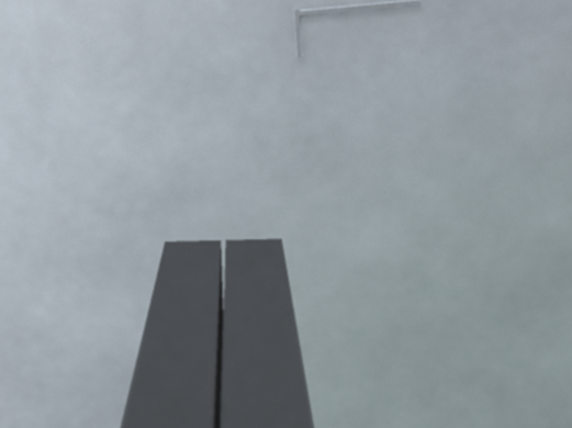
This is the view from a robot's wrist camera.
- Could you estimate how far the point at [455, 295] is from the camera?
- roughly 39.1 cm
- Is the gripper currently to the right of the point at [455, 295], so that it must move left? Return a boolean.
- false
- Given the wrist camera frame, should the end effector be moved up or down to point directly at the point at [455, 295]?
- down
